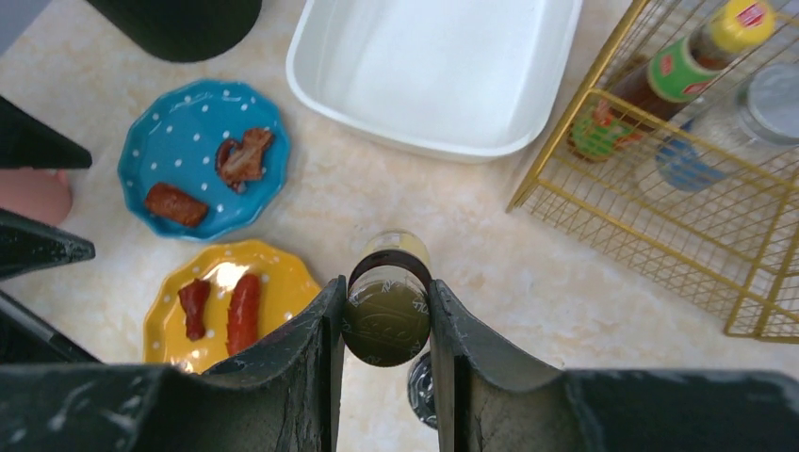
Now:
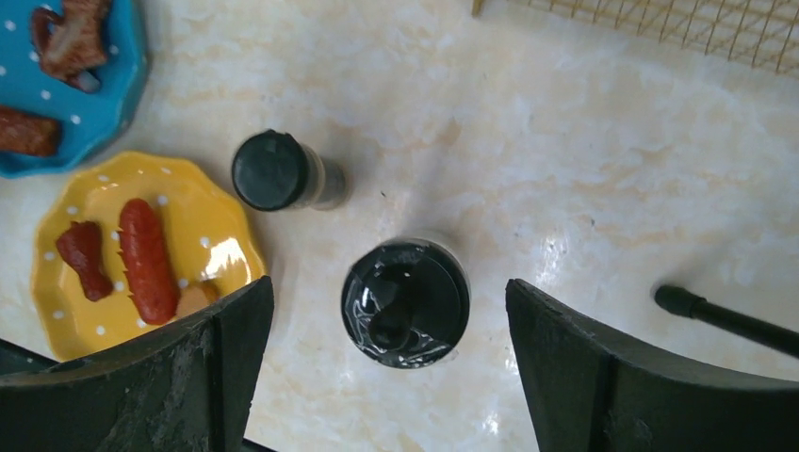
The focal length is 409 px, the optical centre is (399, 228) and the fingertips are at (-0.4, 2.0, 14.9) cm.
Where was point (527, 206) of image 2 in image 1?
[521, 342]
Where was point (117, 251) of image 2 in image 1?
[225, 308]
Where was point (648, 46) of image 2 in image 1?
[609, 260]
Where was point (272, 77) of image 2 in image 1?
[365, 215]
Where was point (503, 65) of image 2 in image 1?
[519, 246]
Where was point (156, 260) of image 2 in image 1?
[253, 321]
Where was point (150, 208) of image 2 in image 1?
[258, 283]
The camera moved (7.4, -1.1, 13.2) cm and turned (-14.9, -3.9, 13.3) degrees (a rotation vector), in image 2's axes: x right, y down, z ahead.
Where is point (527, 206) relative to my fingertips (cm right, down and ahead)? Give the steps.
Match in image 1: (521, 342)
Lens distortion: small
With the camera's turn undone = (521, 342) rotated by (14.9, 3.9, -13.3) degrees = (559, 201)
Shift in x = 559 - 527 = 32 px
Pixels from centre = 559 - 399 = 160 px
Depth = (focal length · move right - pixels from centre · move ahead) / shift = (409 · 7.4 - 160 · 13.2) / 32 = (3026.6 - 2112) / 32 = 914.6 / 32 = 28.6 cm
Right of the camera = (x - centre x) · depth / focal length = (527 - 399) · 28.6 / 409 = 9.0 cm
Down from the camera = (y - centre y) · depth / focal length = (206 - 228) · 28.6 / 409 = -1.5 cm
From the fingertips = (right, down, depth) - fingertips = (9.0, -1.5, 28.6) - (-0.4, 2.0, 14.9) = (9.4, -3.5, 13.7) cm
Between the fingers? no
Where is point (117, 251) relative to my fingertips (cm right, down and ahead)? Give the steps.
Match in image 1: (225, 308)
Lens distortion: small
With the camera's turn undone = (225, 308) rotated by (14.9, 3.9, -13.3) degrees = (271, 234)
Shift in x = 271 - 117 = 154 px
Pixels from centre = 271 - 399 = -128 px
Depth = (focal length · move right - pixels from centre · move ahead) / shift = (409 · 7.4 - (-128) · 13.2) / 154 = (3026.6 - (-1689.6)) / 154 = 4716.2 / 154 = 30.6 cm
Right of the camera ≈ -21.4 cm
Down from the camera ≈ 1.8 cm
From the fingertips = (right, down, depth) - fingertips = (-21.4, 1.8, 30.6) - (-0.4, 2.0, 14.9) = (-21.0, -0.2, 15.7) cm
Between the fingers? no
